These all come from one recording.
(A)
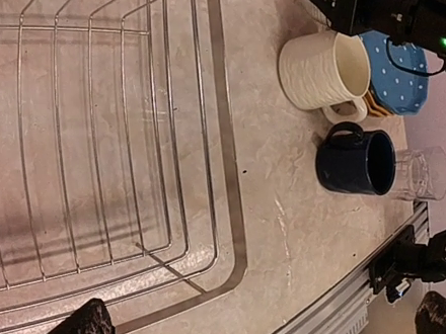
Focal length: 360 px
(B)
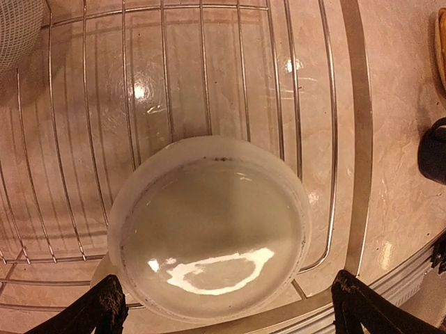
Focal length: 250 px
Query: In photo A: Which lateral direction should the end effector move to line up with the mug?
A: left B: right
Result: B
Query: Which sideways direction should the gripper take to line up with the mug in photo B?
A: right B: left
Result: A
